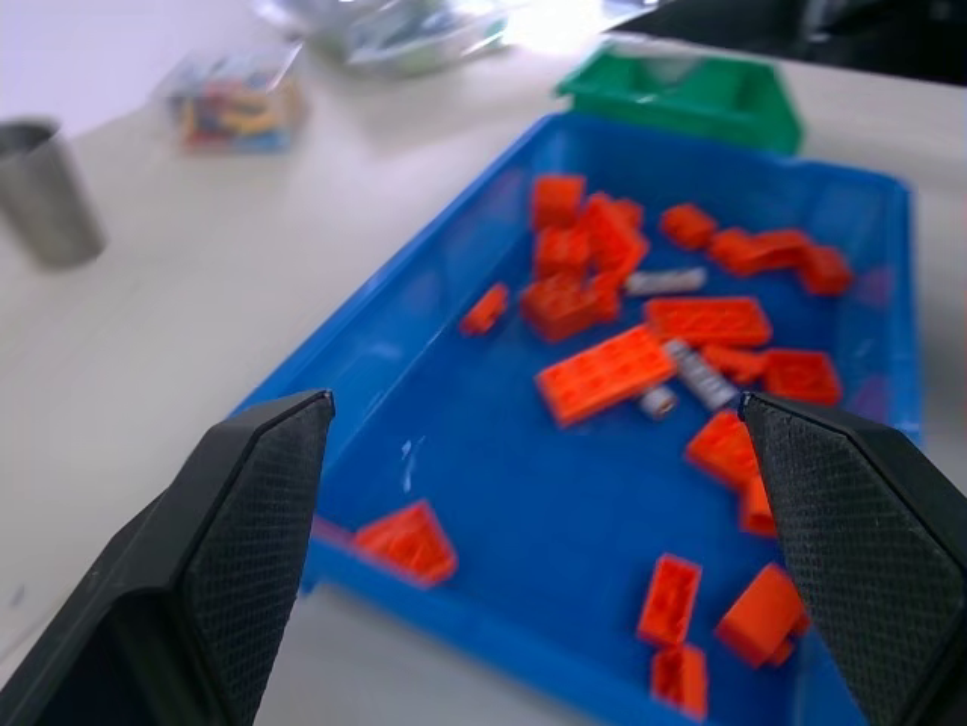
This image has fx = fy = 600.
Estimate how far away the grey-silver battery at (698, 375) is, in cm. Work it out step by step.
True size ~ 4.4 cm
Edges: (666, 343), (727, 404)
Apparent size = sqrt((727 - 666)**2 + (404 - 343)**2) = 86 px
Distance from the camera = focal length * true size / apparent size = 600 * 4.4 / 86 = 30.7 cm
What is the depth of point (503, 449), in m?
0.280
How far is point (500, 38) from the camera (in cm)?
70.7
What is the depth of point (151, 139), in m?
0.547
